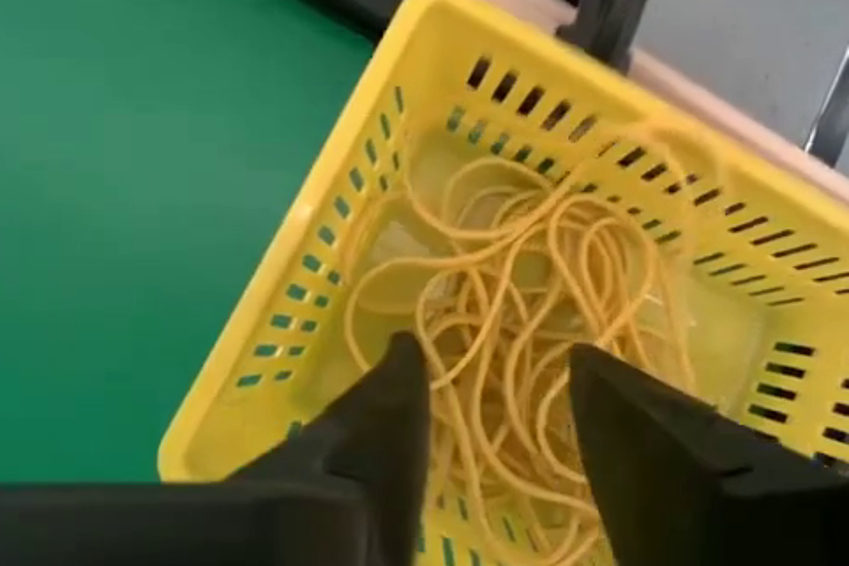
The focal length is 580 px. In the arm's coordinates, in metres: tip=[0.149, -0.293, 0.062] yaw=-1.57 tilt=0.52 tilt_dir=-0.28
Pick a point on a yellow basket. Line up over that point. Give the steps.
Yellow basket: at (841, 334)
Where the gripper would land: (466, 358)
Offset right in the image ≈ 0.103 m
Offset up in the image ≈ 0.006 m
Image right, in the arm's axes = (cos(yaw), sin(yaw)) = (cos(-1.57), sin(-1.57)) = (0.001, -1.000)
Image up, in the arm's axes = (-sin(yaw), cos(yaw)) = (1.000, 0.001)
Move = offset right × image right + offset up × image up = 0.103 × (0.001, -1.000) + 0.006 × (1.000, 0.001) = (0.006, -0.103) m
Target = tip + move = (0.149, -0.293) + (0.006, -0.103) = (0.155, -0.396) m
Length of the move = √(0.006² + (-0.103)²) = 0.103 m
Lined up to begin with (within 0.02 m)? 0.103 ≥ 0.02, so no
